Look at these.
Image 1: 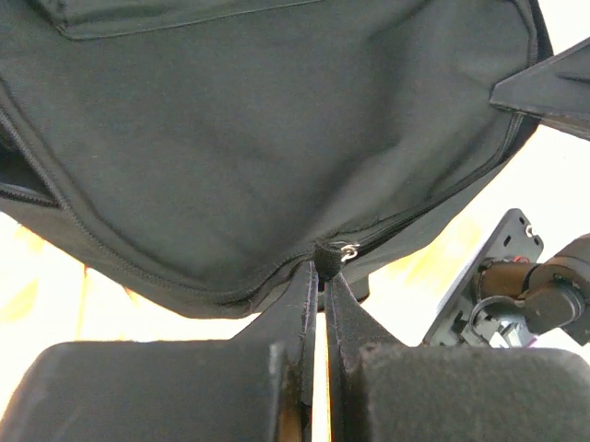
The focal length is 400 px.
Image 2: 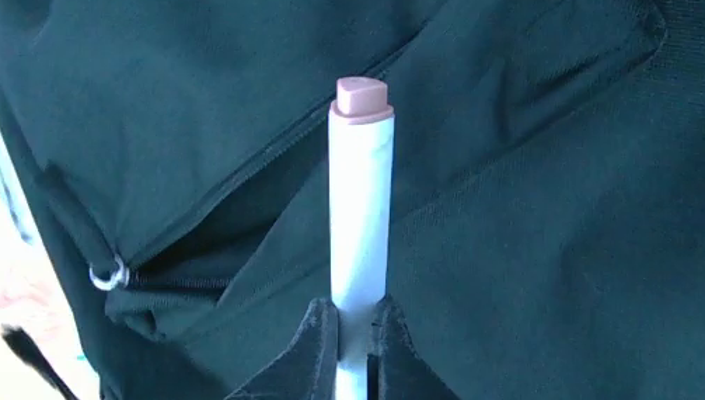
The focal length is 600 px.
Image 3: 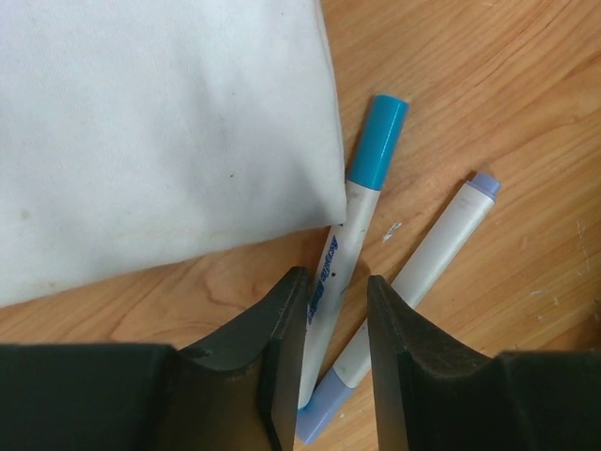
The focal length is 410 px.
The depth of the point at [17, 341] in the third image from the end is 10.5 inches.
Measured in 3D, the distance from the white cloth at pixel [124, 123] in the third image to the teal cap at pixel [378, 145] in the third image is 3.0 inches.
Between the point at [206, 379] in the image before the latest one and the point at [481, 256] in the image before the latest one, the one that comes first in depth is the point at [481, 256] in the image before the latest one.
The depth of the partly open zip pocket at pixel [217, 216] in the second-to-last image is 9.0 inches.
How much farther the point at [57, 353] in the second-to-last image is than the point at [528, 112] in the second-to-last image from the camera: 11.5 inches.
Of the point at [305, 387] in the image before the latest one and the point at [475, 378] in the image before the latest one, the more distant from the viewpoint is the point at [475, 378] in the image before the latest one.
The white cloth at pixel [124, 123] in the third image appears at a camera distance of 4.5 inches.
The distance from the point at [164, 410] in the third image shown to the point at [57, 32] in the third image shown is 4.4 inches.
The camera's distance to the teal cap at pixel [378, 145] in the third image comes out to 5.3 inches.
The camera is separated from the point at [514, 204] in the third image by 5.8 inches.
